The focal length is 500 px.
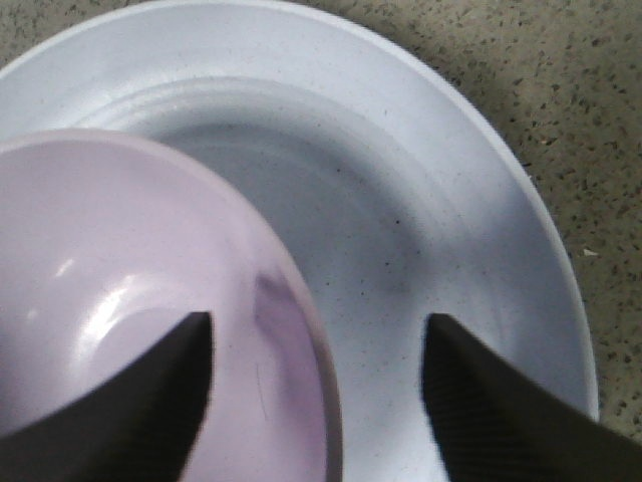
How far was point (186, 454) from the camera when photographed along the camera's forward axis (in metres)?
0.10

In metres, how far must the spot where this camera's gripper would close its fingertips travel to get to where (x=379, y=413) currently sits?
0.04

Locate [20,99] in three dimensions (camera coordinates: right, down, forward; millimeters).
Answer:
(-106, -44, 174)

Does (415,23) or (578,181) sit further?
(415,23)

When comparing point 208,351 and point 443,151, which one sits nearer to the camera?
point 208,351

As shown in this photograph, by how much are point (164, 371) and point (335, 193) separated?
8.9 centimetres

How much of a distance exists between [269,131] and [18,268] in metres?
0.09

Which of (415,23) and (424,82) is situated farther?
(415,23)

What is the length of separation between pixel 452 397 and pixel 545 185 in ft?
0.29

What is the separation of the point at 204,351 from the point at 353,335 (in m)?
0.06

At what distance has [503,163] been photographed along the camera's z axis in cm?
13.3

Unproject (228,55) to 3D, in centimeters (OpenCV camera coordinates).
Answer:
(-3.3, -5.9, 17.0)

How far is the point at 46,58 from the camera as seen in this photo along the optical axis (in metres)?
0.17

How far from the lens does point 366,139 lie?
0.522ft

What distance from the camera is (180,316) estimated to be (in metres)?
0.16

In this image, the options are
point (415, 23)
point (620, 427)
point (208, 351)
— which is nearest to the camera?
point (208, 351)

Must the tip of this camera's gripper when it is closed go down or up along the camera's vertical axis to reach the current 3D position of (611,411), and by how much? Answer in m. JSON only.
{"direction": "down", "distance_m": 0.022}

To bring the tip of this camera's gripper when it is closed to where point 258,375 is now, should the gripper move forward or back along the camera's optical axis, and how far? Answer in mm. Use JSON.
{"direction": "forward", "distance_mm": 23}

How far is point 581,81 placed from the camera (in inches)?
6.44

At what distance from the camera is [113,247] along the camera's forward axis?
15.8cm

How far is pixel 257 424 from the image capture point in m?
0.14

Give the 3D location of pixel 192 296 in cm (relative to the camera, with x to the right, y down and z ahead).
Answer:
(-4.2, 2.2, 15.8)

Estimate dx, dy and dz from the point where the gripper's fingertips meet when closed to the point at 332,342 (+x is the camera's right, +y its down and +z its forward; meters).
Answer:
(0.003, 0.006, 0.035)

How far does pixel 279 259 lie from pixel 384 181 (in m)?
0.06

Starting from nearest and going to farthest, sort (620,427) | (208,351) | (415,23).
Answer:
(208,351)
(620,427)
(415,23)

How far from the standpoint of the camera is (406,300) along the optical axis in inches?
6.02

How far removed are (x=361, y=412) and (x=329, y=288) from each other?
38mm
